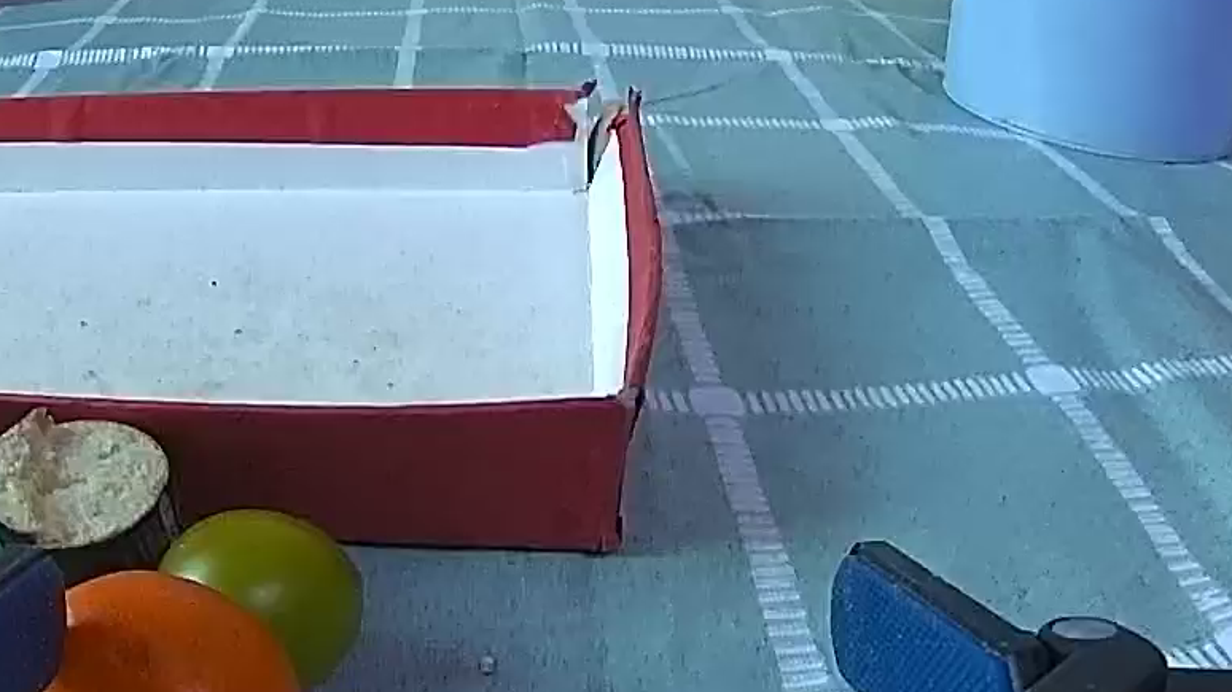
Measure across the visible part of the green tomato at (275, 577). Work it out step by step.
True size ≈ 3.1 cm
Edge pixels: (206, 519), (353, 643)
Apparent size = √((353 − 206)² + (643 − 519)²) = 192 px
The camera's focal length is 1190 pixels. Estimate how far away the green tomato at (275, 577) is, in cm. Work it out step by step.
Depth = focal length × true size ÷ apparent size = 1190 × 3.1 ÷ 192 = 19.2 cm
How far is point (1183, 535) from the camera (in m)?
0.217
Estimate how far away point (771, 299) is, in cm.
32.2
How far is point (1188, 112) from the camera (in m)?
0.429
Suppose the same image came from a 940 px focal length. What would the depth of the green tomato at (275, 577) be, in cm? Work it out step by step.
Depth = focal length × true size ÷ apparent size = 940 × 3.1 ÷ 192 = 15.2 cm
